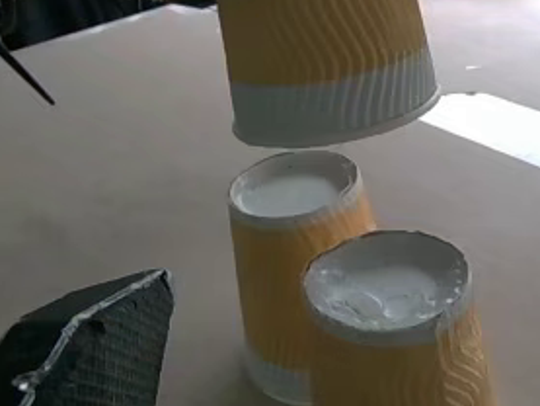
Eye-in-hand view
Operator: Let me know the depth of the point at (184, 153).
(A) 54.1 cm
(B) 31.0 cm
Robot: (A) 54.1 cm
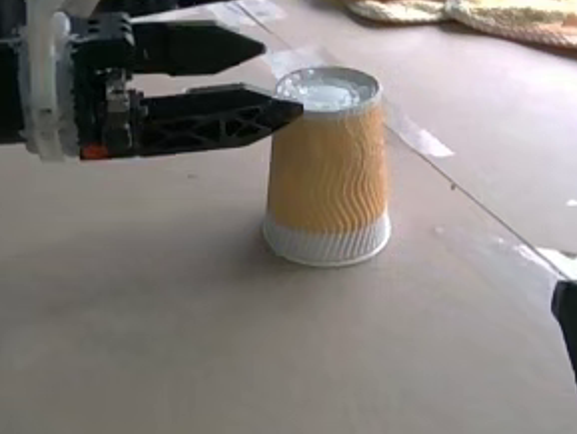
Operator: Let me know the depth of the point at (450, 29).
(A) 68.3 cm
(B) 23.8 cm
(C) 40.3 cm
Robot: (A) 68.3 cm
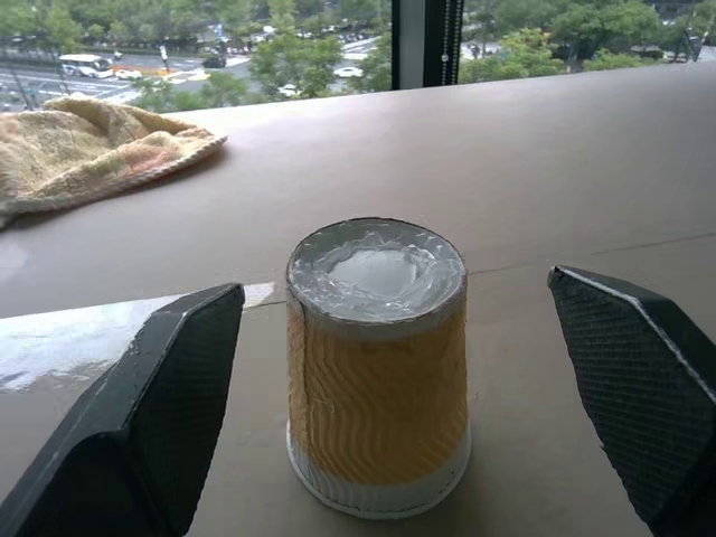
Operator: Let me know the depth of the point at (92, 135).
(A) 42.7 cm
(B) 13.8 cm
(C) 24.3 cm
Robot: (A) 42.7 cm
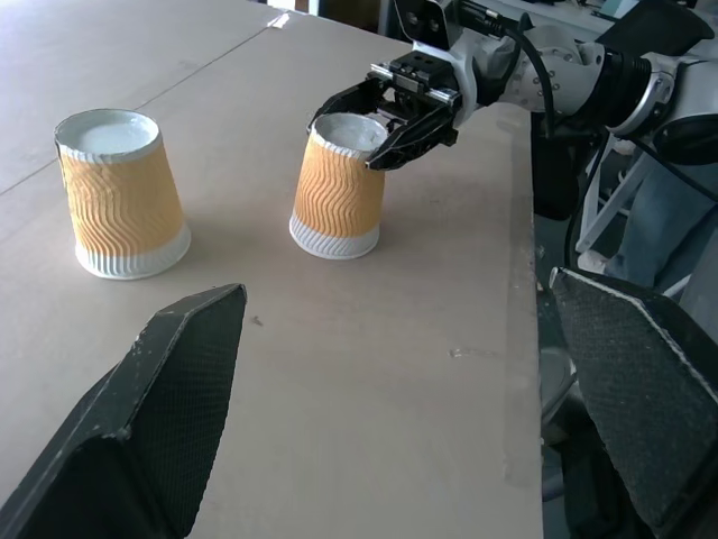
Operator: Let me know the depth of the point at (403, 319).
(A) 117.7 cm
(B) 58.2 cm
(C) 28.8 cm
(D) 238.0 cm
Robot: (C) 28.8 cm
